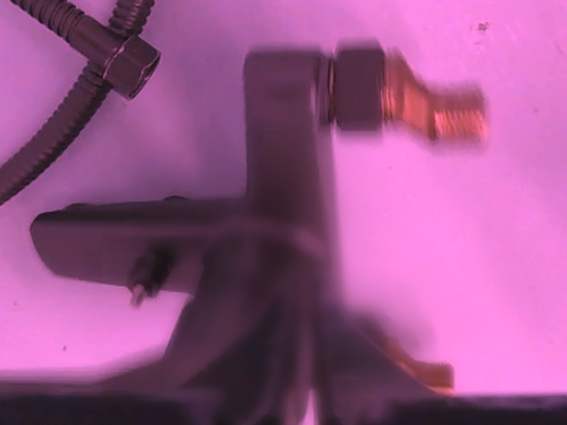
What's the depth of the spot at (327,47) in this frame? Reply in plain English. I'd estimate 0.246 m.
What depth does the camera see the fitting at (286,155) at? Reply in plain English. 0.179 m or so.
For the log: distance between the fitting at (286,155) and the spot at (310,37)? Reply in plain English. About 0.088 m apart.
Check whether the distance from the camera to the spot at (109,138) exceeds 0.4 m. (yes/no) No
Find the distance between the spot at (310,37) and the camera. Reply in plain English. Looks like 0.244 m.
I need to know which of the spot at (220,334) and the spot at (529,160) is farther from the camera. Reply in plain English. The spot at (529,160) is deeper.
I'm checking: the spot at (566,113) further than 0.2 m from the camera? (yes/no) Yes
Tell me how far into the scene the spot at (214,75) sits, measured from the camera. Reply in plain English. I'd say 0.249 m.
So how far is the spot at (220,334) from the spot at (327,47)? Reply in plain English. Somewhere around 0.139 m.
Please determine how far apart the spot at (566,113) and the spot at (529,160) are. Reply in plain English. Roughly 0.027 m.
